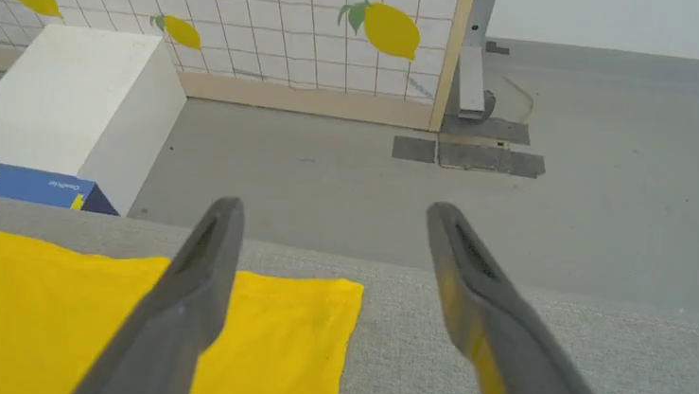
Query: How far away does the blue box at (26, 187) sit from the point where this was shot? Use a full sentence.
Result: The estimated depth of the blue box at (26, 187) from the camera is 57.7 centimetres.
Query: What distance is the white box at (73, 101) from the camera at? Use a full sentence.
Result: The white box at (73, 101) has a depth from the camera of 65.4 centimetres.
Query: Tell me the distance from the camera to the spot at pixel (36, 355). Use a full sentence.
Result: By my estimate, the spot at pixel (36, 355) is 25.4 centimetres from the camera.
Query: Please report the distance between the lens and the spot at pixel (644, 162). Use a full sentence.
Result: In camera coordinates, the spot at pixel (644, 162) has a depth of 80.3 centimetres.
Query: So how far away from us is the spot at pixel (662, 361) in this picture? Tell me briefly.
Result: The spot at pixel (662, 361) sits 27.7 centimetres from the camera.
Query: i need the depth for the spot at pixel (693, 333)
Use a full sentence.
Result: The spot at pixel (693, 333) is at a depth of 29.1 centimetres.
